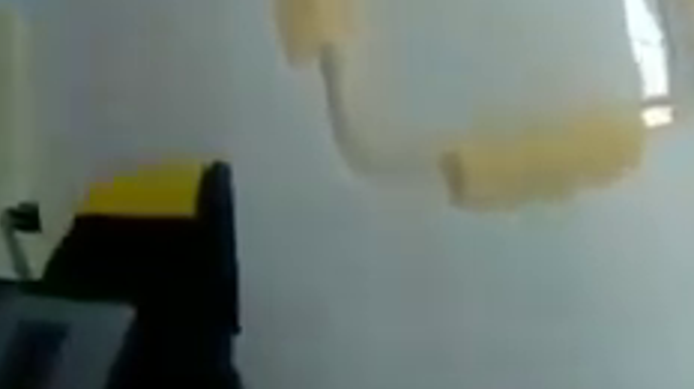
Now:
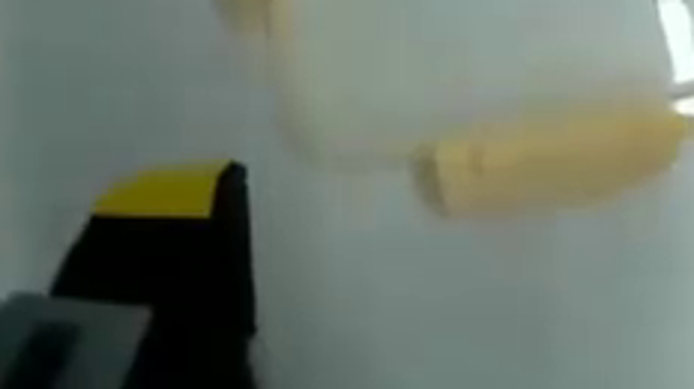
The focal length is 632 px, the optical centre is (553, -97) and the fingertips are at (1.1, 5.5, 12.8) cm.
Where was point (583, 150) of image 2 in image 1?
[569, 153]
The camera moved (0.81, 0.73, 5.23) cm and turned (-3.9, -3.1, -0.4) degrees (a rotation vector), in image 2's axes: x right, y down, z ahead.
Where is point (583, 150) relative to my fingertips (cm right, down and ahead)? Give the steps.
In image 1: (569, 153)
Lens distortion: too large to triangulate
Estimated depth ≈ 15.4 cm
Right of the camera ≈ 0.8 cm
Down from the camera ≈ 6.4 cm
From the fingertips = (right, down, depth) - fingertips = (0.8, 6.4, 15.4) - (1.1, 5.5, 12.8) = (-0.3, 0.9, 2.6) cm
Would the fingertips close on that exact spot? no
